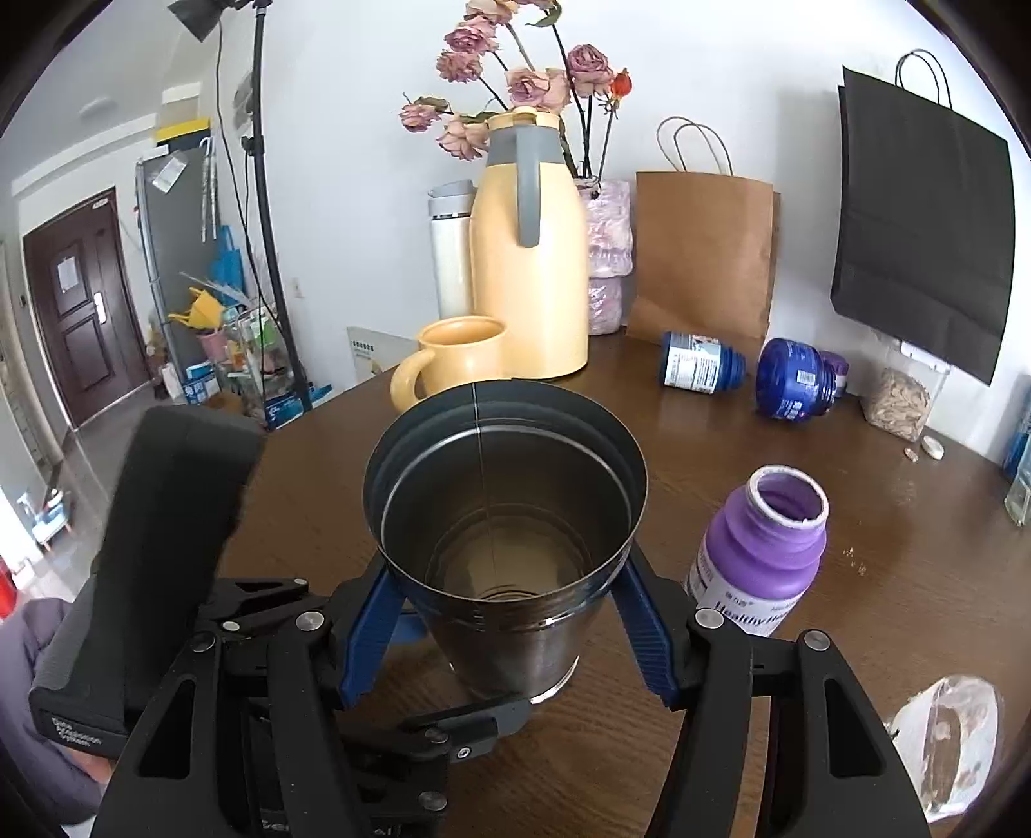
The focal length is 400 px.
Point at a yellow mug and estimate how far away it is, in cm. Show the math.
Position in the image: (452, 358)
Edges: (394, 374), (503, 340)
Apparent size = sqrt((503 - 394)^2 + (374 - 340)^2) = 114 px
True size: about 10.9 cm
Depth = focal length * true size / apparent size = 400 * 10.9 / 114 = 38.2 cm
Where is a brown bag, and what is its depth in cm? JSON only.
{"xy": [703, 258], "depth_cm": 44.4}
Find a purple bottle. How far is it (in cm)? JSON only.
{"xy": [764, 548], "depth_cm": 13.3}
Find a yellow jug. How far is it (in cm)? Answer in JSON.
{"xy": [532, 258], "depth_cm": 37.5}
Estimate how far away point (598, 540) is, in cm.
13.8
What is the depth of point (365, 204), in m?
0.893
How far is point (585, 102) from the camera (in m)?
0.342
